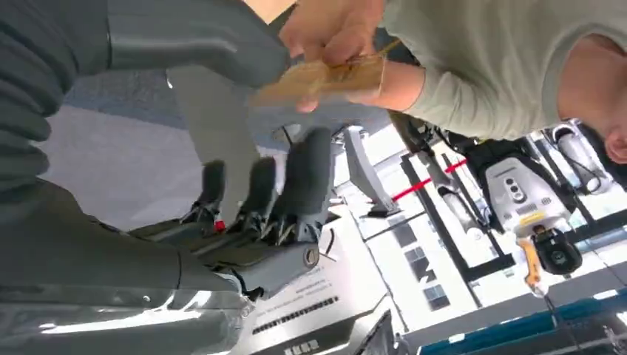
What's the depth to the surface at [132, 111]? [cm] Approx. 159.8 cm
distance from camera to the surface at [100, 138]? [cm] Approx. 159.4 cm
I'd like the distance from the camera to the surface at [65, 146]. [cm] Approx. 151.0 cm
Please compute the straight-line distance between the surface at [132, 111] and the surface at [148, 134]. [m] Approx. 0.192 m
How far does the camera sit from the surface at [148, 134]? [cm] Approx. 176.4 cm
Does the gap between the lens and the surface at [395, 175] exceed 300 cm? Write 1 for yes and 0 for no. 1
